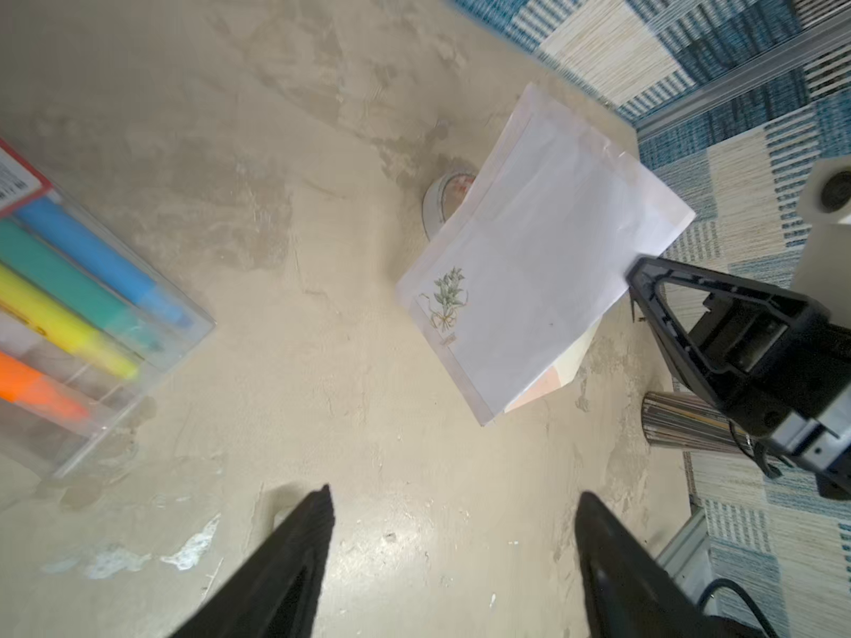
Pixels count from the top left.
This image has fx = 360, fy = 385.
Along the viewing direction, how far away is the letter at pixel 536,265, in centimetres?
21.1 centimetres
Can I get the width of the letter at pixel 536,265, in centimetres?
11.0 centimetres
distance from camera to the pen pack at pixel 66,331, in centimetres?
17.9 centimetres
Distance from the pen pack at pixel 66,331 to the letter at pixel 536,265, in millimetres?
248 millimetres
